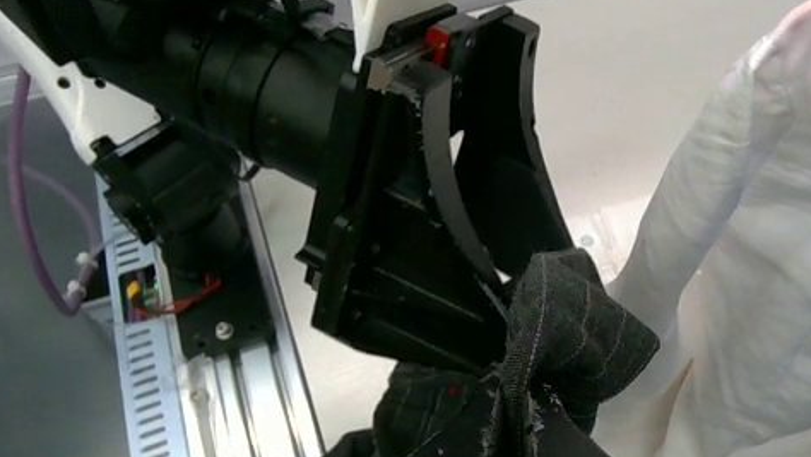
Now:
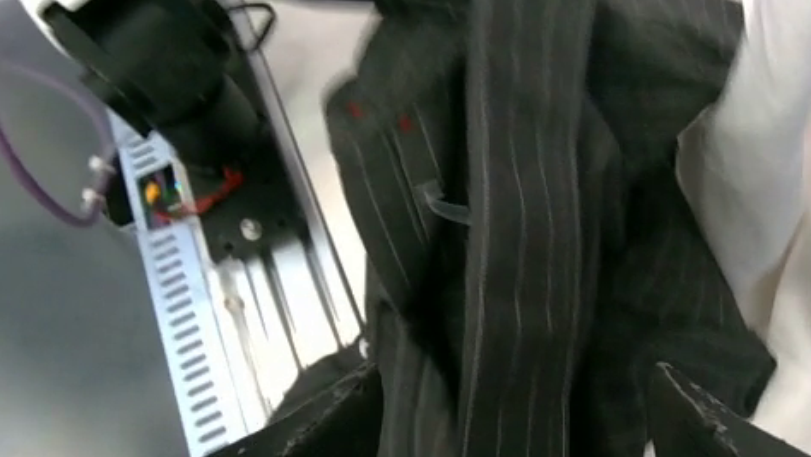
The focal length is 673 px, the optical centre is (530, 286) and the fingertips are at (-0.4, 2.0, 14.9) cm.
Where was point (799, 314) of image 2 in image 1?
[686, 439]
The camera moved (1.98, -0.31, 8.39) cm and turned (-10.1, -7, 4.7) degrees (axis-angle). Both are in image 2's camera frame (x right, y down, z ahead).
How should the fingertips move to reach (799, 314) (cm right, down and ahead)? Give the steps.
In image 1: (686, 439)
Lens distortion: small, but the shift is too small to rely on once the turn is undone
Depth by eye ≈ 34.8 cm
Right of the camera = (x - centre x) × depth / focal length = (799 - 530) × 34.8 / 673 = 13.9 cm
Down from the camera = (y - centre y) × depth / focal length = (314 - 286) × 34.8 / 673 = 1.4 cm
Offset = (right, down, depth) - fingertips = (13.9, 1.4, 34.8) - (-0.4, 2.0, 14.9) = (14.3, -0.6, 19.9) cm
Would the fingertips close on that exact spot? no
